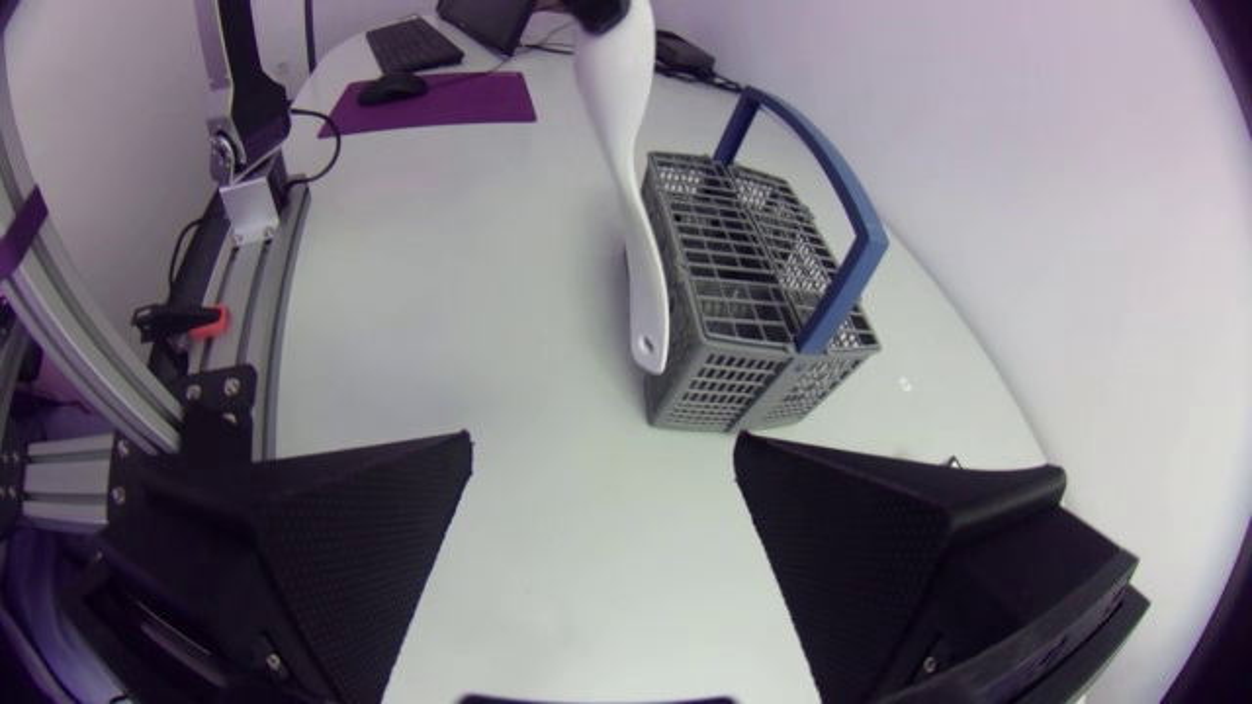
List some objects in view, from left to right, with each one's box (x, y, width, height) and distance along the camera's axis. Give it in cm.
purple mouse pad: [331, 72, 205, 63]; 65.6 cm
black computer mouse: [358, 72, 70, 34]; 59.4 cm
black keyboard: [366, 18, 98, 56]; 78.6 cm
gray plastic cutlery basket: [644, 88, 242, 344]; 26.3 cm

